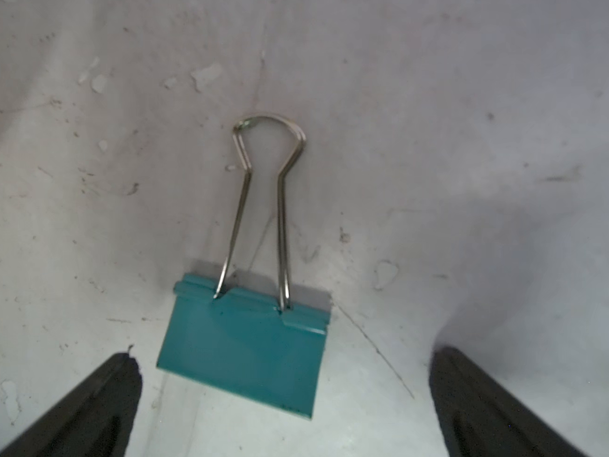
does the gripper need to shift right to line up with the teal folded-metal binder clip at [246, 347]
no
